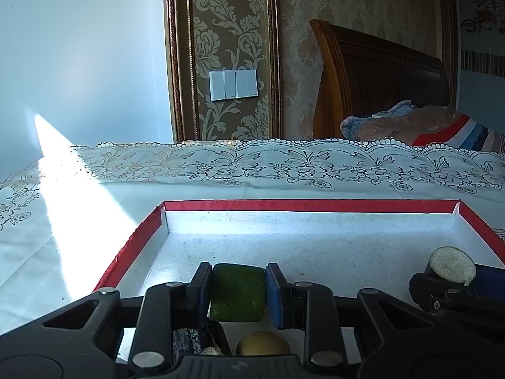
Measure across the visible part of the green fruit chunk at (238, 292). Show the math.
True size ≈ 2.9 cm
Endpoints: (236, 322), (241, 264)
Size in the image = sqrt((241 - 236)^2 + (322 - 264)^2) = 58 px
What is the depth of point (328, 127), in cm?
115.9
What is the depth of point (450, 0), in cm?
190.1
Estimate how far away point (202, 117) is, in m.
0.86
